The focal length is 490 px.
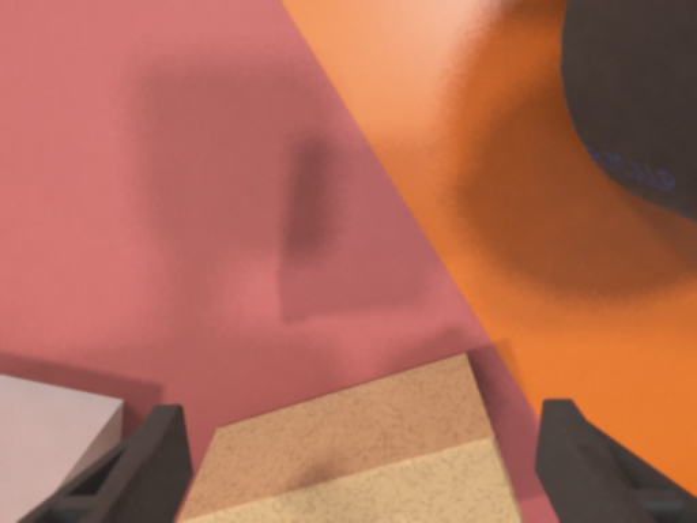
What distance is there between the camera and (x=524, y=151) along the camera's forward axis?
4.21 inches

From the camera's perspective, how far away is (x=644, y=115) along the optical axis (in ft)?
0.231

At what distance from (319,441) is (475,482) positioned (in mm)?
36

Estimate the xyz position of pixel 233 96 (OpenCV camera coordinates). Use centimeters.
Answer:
(-2.5, -3.6, 10.5)

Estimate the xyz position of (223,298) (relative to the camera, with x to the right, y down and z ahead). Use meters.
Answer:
(-0.031, 0.009, 0.122)

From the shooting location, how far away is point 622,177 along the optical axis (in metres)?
0.094

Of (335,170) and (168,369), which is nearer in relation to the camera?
(335,170)

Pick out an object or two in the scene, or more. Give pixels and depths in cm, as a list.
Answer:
- box (362, 458): 10.4 cm

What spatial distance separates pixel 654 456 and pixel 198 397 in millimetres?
127

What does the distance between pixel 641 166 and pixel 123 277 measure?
0.373 ft

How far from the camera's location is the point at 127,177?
0.112m

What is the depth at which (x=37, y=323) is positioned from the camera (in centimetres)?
12.7

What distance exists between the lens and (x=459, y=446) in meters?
0.097

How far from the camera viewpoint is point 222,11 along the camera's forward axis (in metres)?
0.099

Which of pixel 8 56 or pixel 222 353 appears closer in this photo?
pixel 8 56

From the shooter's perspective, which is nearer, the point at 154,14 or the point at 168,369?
the point at 154,14

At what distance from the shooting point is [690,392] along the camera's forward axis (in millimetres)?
127

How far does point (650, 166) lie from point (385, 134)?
51 mm
